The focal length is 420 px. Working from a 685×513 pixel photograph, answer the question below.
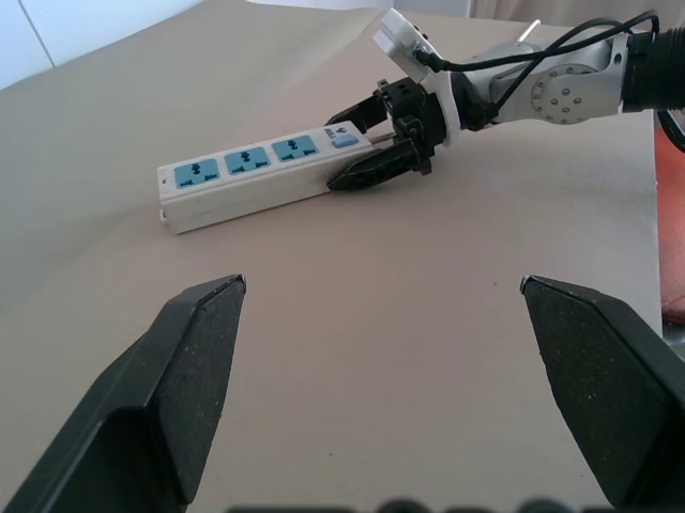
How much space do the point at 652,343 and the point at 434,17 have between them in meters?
0.811

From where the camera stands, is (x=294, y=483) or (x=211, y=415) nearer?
(x=211, y=415)

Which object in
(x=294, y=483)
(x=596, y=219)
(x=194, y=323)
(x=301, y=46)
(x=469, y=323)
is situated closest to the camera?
(x=194, y=323)

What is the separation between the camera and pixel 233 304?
0.096 m

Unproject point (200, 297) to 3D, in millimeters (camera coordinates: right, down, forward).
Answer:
(-27, 8, 81)

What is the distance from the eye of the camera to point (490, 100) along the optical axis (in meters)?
0.352

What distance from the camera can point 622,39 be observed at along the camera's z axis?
30.6 cm

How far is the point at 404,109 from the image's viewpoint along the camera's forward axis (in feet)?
1.124

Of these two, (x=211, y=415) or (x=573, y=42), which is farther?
(x=573, y=42)

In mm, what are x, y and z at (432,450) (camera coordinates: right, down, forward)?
(45, 96, 210)

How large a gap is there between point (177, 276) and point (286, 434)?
0.154 m

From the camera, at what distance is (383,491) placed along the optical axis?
198 millimetres

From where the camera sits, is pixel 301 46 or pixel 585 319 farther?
pixel 301 46

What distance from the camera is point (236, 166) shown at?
0.349 meters

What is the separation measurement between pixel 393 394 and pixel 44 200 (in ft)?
1.239

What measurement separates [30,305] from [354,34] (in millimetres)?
612

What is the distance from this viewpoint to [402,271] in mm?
301

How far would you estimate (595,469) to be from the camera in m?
0.075

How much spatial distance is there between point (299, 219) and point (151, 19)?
69.4cm

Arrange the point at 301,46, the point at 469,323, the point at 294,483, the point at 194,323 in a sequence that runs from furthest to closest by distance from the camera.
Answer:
1. the point at 301,46
2. the point at 469,323
3. the point at 294,483
4. the point at 194,323

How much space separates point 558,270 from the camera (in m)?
0.294

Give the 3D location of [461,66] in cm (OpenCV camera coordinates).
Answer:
(9.2, -14.8, 32.5)

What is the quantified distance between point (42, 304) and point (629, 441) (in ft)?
1.161
